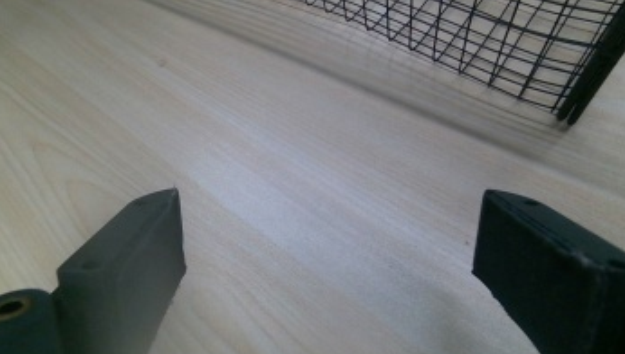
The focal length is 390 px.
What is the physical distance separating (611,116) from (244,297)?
157 millimetres

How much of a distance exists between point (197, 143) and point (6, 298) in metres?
0.131

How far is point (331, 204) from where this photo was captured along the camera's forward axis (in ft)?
0.520

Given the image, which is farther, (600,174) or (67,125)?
(67,125)

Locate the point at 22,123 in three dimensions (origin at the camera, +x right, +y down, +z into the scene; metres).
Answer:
(-0.166, -0.031, 0.216)

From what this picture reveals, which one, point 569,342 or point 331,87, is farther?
point 331,87

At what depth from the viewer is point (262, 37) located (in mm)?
215

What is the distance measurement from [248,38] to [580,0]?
0.162 meters

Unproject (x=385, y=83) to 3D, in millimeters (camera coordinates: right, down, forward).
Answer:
(34, -43, 184)

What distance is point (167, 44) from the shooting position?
0.747 ft

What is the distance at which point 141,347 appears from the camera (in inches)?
2.89

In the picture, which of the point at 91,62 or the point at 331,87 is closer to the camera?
the point at 331,87

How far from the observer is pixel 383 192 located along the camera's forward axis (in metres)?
0.157

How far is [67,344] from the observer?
0.063 m

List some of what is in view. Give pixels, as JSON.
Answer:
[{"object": "wire basket", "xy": [488, 24]}]

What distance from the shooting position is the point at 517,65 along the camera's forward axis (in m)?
0.176

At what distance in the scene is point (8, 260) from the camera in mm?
171

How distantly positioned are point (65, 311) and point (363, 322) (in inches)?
3.82
